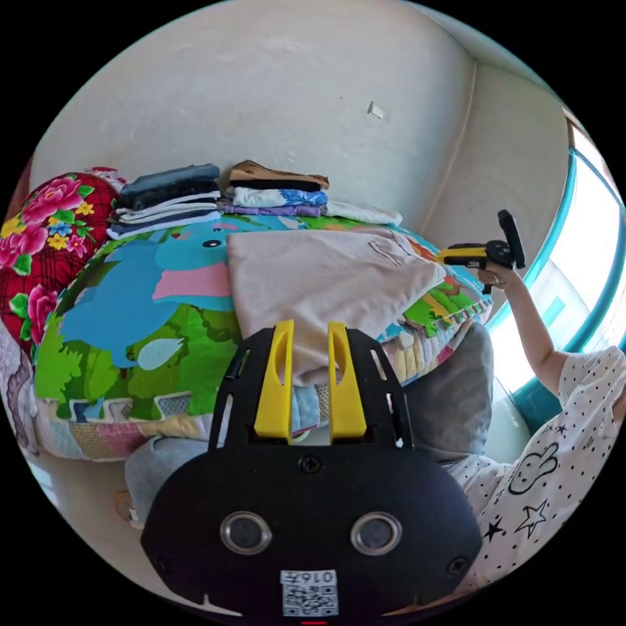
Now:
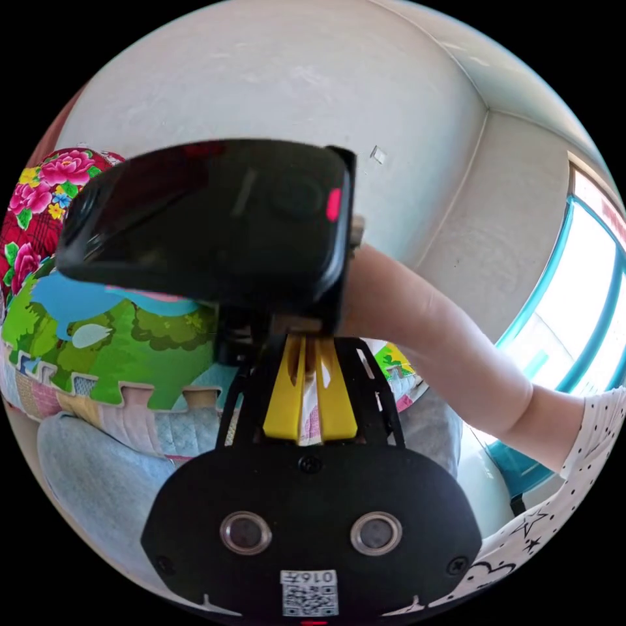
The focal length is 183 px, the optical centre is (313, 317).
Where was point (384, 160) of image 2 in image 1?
[383, 115]
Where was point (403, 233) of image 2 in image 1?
[412, 184]
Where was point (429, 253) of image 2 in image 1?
[439, 202]
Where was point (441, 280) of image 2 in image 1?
[455, 229]
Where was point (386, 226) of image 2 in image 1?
[394, 180]
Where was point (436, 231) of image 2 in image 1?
[444, 179]
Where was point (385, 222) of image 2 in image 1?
[392, 175]
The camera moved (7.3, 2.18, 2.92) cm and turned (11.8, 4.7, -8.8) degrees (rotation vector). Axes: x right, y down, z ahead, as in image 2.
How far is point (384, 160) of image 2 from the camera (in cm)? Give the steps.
Same point in image 1: (383, 115)
Lens distortion: too large to triangulate
Depth by eye ≈ 87.2 cm
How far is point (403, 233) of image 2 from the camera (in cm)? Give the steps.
Same point in image 1: (412, 184)
Lens distortion: too large to triangulate
Depth by eye ≈ 139.9 cm
